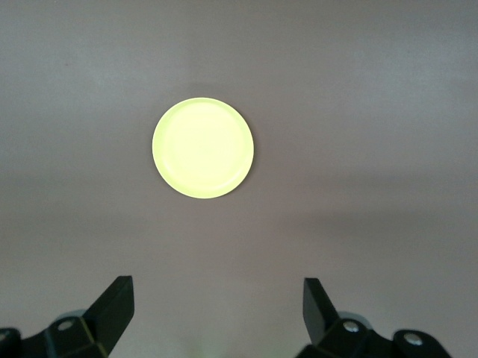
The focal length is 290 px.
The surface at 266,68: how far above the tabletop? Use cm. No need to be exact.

0 cm

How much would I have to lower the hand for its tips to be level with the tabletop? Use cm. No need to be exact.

39 cm

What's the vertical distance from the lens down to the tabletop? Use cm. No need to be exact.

54 cm

